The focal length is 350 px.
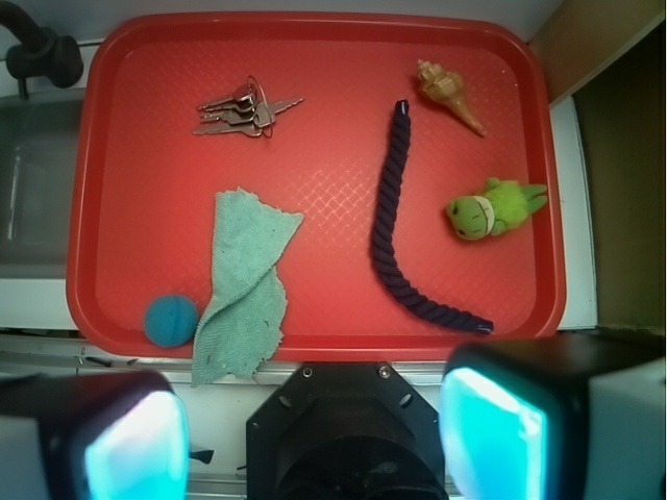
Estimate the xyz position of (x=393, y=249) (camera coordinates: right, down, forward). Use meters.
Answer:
(0.064, -0.005, 0.289)

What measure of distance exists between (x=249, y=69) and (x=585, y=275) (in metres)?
0.363

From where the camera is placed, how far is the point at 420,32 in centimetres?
30.8

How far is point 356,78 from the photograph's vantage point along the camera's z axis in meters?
0.310

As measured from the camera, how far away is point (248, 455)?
0.851 ft

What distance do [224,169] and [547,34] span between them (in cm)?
32.9

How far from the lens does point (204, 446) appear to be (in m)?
0.281

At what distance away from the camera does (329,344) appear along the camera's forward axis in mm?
280

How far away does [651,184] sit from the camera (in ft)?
0.806

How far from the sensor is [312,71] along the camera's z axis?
309 millimetres

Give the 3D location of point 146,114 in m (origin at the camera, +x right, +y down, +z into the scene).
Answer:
(-0.154, -0.128, 0.302)

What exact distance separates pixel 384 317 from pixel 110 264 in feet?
0.785

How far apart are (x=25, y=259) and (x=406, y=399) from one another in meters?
0.351

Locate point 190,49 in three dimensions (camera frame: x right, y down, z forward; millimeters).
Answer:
(-118, -192, 309)

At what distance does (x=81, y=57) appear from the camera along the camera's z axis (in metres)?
0.310

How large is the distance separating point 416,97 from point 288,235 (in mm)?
174

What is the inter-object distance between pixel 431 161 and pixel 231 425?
0.286 meters

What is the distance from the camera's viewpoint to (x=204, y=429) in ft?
0.925
